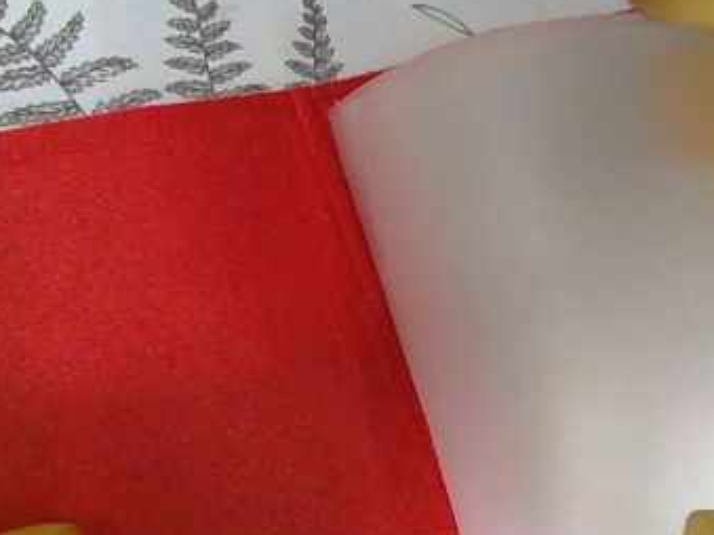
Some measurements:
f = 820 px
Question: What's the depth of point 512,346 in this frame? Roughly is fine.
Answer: 10 centimeters

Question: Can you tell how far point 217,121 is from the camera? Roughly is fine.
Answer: 12 centimeters

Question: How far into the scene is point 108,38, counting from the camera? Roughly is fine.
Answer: 13 centimeters

